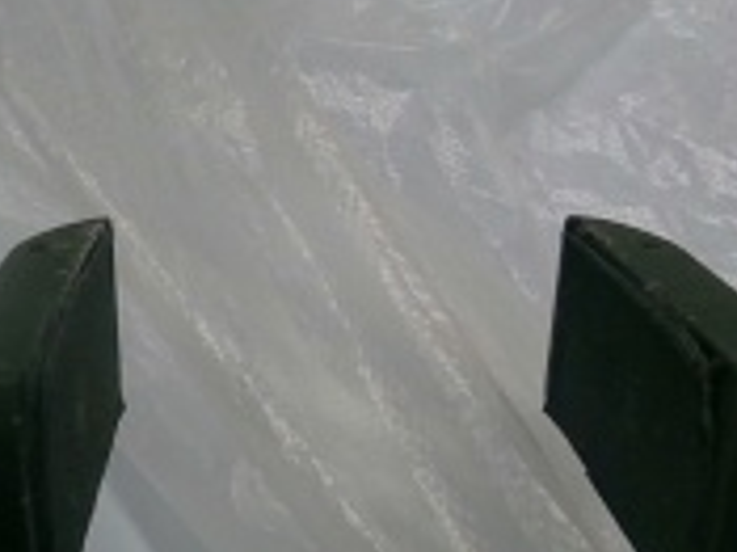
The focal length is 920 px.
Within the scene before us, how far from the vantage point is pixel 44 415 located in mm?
70

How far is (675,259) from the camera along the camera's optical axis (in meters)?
0.10

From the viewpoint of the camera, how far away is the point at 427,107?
193 millimetres

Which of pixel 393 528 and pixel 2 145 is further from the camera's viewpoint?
pixel 2 145

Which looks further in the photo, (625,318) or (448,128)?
(448,128)

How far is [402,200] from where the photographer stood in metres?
0.18

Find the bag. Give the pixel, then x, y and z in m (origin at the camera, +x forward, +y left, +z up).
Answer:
[406,179], at (0.186, -0.007, 0.020)

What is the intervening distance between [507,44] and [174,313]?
91mm

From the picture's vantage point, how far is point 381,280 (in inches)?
6.87

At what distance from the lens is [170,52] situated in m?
0.21

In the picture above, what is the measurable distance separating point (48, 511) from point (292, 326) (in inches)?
4.08

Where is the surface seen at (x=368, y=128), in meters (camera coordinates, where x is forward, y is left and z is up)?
(0.193, 0.000, 0.031)

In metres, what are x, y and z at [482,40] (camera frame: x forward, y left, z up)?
(0.200, -0.024, 0.051)

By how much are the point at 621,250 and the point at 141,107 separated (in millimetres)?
137

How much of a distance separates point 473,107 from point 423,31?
0.080ft

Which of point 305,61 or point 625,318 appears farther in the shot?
point 305,61

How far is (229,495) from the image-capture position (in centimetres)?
15.9

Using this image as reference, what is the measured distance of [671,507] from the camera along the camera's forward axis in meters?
0.08
